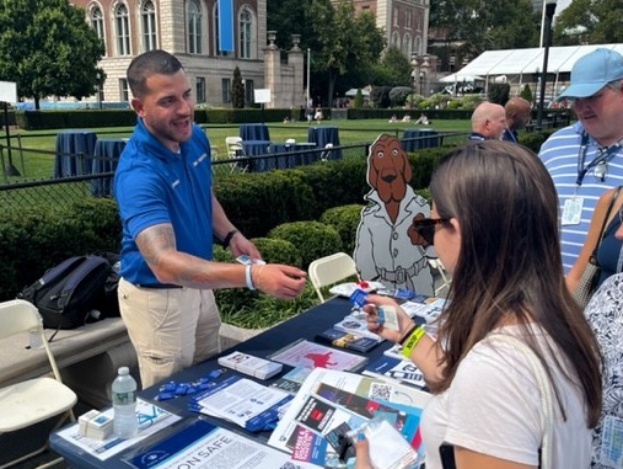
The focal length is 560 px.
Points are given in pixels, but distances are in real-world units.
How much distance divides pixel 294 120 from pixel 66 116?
722 inches

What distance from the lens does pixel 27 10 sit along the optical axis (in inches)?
1416

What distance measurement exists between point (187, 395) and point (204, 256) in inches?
29.8

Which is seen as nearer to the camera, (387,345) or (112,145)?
(387,345)

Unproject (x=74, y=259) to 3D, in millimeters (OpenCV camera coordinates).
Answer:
(-1690, 175, 3923)

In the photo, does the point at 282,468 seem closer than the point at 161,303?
Yes

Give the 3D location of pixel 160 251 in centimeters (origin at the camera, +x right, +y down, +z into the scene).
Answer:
(-62, 7, 229)

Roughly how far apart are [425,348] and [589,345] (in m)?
0.69

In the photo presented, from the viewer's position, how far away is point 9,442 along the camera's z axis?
3.54m

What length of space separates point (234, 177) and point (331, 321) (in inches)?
157

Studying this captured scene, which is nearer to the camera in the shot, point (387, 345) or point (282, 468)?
point (282, 468)

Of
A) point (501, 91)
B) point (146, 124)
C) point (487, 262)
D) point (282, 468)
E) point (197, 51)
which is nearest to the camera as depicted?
point (487, 262)

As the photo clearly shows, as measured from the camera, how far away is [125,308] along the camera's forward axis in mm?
2689

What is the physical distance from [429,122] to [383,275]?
36.5 metres

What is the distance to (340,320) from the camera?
10.3ft

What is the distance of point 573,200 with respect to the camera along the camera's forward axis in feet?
10.4

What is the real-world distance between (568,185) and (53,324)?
11.0 ft

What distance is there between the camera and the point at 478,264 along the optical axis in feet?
3.89

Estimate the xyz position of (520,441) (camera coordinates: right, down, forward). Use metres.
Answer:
(0.38, 0.37, 1.02)

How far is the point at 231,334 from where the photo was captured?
404cm

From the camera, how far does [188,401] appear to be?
85.0 inches

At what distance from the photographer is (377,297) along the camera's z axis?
2214 mm

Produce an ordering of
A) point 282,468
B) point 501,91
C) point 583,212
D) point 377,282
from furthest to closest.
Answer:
point 501,91
point 377,282
point 583,212
point 282,468
